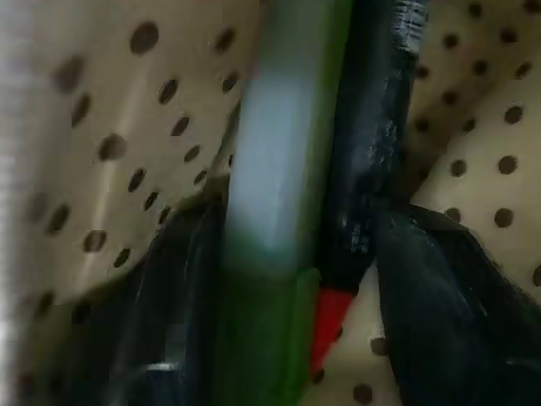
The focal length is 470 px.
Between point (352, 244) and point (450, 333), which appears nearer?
point (450, 333)

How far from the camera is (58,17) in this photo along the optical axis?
52 mm

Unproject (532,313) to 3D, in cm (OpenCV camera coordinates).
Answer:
(3.6, 1.5, 6.6)

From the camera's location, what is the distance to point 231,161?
0.300 feet

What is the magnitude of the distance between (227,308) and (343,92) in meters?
0.05

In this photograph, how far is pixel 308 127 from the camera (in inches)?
3.51

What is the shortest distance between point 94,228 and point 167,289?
0.02m

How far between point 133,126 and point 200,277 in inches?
0.97

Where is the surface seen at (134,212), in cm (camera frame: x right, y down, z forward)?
(-2.4, 0.2, 8.1)

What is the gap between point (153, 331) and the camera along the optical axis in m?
0.06

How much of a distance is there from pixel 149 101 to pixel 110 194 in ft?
0.05

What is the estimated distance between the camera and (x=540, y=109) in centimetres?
10.4

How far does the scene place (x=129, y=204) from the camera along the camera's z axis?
0.08 metres

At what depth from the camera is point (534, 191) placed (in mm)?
99

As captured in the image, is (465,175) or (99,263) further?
(465,175)

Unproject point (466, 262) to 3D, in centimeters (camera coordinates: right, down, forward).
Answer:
(3.0, 0.9, 7.2)

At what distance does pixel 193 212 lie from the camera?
0.279ft

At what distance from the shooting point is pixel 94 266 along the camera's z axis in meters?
0.07

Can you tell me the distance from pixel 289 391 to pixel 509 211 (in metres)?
0.06

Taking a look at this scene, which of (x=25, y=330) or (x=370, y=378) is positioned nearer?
(x=25, y=330)

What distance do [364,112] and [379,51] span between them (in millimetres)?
12
